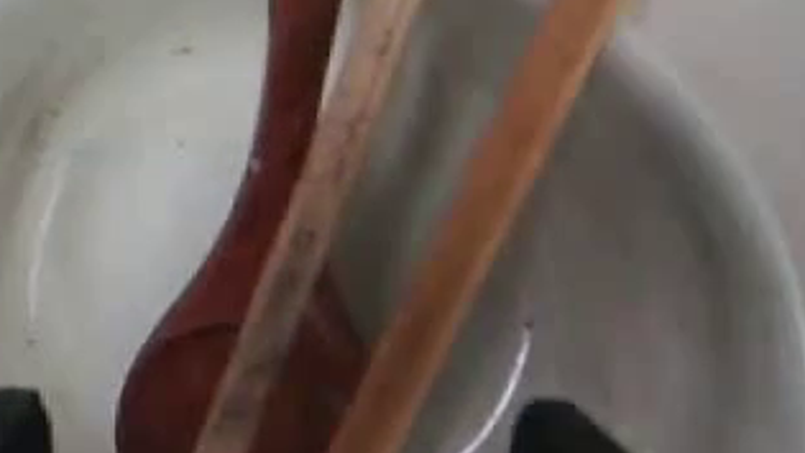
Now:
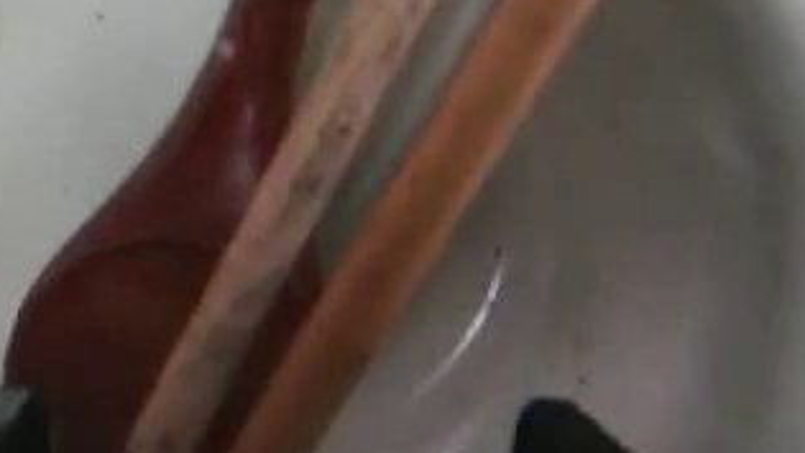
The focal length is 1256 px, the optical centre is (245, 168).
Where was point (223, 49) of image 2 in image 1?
[254, 166]
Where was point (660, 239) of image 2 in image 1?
[641, 310]
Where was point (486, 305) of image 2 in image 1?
[516, 377]
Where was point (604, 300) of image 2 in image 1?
[607, 367]
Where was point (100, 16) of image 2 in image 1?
[181, 144]
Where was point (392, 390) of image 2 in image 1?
out of view
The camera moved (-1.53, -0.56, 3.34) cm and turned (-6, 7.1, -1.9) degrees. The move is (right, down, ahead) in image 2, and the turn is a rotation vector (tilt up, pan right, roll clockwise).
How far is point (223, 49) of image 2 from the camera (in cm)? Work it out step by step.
Match in image 1: (254, 166)
Lens distortion: small
Corrected for the turn = (254, 166) rotated by (6, -7.1, 1.9) degrees = (99, 31)
Disparity in x = 99 - 223 = -124 px
Pixels from centre = 99 - 245 = -146 px
Depth = (focal length × move right - pixels from centre × move ahead) / disparity = (1256 × (-1.53) - (-146) × 3.34) / (-124) = (-1921.68 - (-487.64)) / (-124) = -1434.04 / (-124) = 11.6 cm
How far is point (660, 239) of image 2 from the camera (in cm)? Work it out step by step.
Match in image 1: (641, 310)
Lens distortion: small
Corrected for the turn = (641, 310) rotated by (6, -7.1, 1.9) degrees = (471, 185)
Disparity in x = 471 - 660 = -189 px
Pixels from centre = 471 - 245 = 226 px
Depth = (focal length × move right - pixels from centre × move ahead) / disparity = (1256 × (-1.53) - 226 × 3.34) / (-189) = (-1921.68 - 754.84) / (-189) = -2676.52 / (-189) = 14.2 cm
